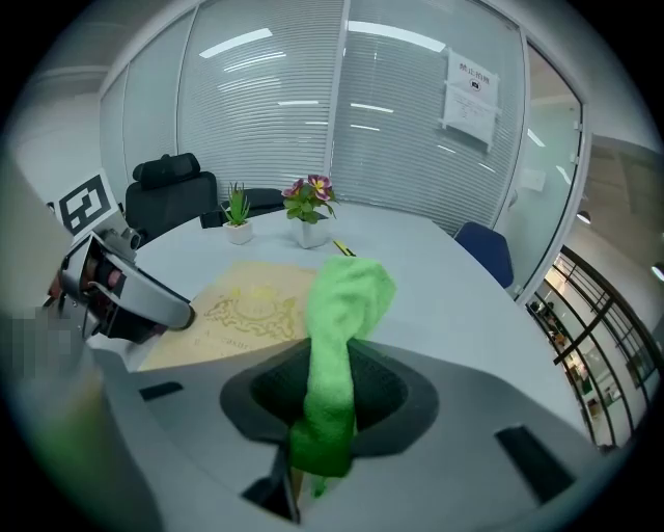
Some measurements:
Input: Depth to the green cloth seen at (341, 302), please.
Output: about 11.0 cm
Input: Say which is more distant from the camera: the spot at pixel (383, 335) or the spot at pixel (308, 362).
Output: the spot at pixel (383, 335)
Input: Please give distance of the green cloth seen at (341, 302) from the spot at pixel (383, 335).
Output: about 10.6 cm
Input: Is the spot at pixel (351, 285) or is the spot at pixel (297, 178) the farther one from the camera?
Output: the spot at pixel (297, 178)
